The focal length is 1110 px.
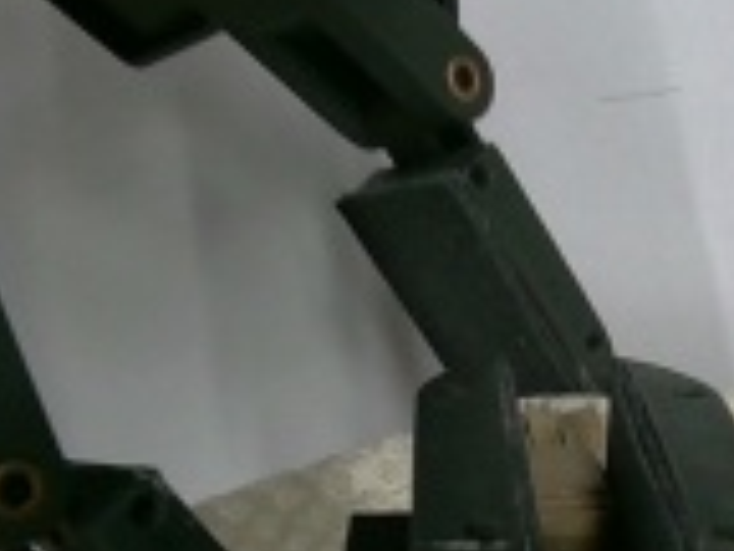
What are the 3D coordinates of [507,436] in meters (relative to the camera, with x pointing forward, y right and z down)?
(0.085, 0.011, 0.013)

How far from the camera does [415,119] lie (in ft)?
0.438

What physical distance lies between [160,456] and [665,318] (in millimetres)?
84

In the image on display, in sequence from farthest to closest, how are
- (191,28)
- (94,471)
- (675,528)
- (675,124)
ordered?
(675,124) → (191,28) → (94,471) → (675,528)

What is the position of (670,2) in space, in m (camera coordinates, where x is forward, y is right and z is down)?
(0.191, 0.052, -0.046)

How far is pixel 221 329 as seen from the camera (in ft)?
0.602

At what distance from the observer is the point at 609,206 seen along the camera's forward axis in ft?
0.595

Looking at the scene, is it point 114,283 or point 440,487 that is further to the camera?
point 114,283

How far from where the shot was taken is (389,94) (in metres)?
0.133

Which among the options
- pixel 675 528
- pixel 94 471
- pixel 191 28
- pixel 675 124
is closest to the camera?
pixel 675 528

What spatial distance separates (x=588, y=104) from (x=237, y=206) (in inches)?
2.41

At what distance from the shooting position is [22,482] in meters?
0.100

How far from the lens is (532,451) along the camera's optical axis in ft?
0.308

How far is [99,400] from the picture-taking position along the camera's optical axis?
0.183m

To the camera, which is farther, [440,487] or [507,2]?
[507,2]

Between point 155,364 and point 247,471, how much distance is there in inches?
0.92

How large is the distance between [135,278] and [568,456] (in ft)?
0.364

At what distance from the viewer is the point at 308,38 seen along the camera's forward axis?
131 millimetres

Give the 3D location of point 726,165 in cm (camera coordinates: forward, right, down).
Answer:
(18.1, 6.0, -1.8)

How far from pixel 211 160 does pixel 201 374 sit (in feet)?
0.121

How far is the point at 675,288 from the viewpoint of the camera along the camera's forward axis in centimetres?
17.6

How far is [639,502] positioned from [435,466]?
15mm

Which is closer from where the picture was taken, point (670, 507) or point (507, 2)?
point (670, 507)
